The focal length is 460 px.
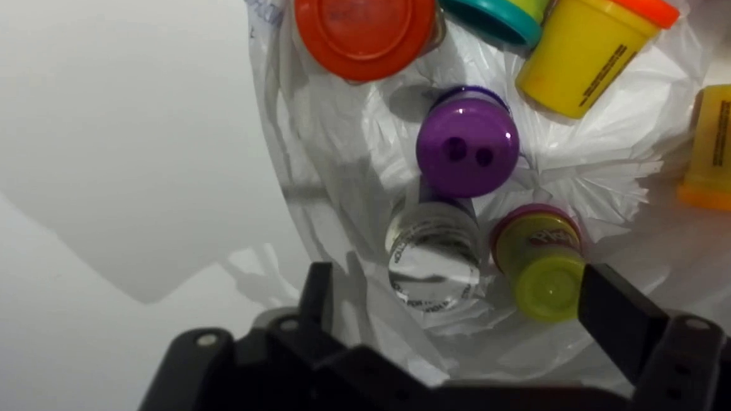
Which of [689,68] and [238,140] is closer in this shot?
[689,68]

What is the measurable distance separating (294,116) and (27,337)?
0.350 m

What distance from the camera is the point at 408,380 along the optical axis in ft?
0.287

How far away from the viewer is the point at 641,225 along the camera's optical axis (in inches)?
9.83

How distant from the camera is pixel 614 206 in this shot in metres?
0.251

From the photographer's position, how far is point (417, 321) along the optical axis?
0.956 feet

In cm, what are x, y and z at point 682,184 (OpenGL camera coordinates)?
(16.1, 1.1, -23.3)

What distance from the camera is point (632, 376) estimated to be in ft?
0.423

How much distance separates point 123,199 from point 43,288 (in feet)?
0.373

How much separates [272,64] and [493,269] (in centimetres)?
18.2

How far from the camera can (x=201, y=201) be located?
30.4cm

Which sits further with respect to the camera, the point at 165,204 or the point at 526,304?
the point at 165,204

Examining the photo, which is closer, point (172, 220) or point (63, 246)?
point (172, 220)

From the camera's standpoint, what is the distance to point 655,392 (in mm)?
83

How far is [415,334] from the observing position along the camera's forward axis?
293mm

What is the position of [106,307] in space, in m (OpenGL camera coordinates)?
(-0.196, -0.077, -0.351)

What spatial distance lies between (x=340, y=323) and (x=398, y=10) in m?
0.188

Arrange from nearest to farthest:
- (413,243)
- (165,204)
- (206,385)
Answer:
(206,385) → (413,243) → (165,204)

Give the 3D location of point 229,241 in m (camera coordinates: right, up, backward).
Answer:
(-0.092, -0.024, -0.312)

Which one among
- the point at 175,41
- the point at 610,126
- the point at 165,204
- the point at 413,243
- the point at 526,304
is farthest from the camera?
the point at 165,204

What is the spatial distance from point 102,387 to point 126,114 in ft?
0.786

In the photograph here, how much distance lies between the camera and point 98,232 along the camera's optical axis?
326 mm

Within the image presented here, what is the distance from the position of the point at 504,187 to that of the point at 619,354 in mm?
133
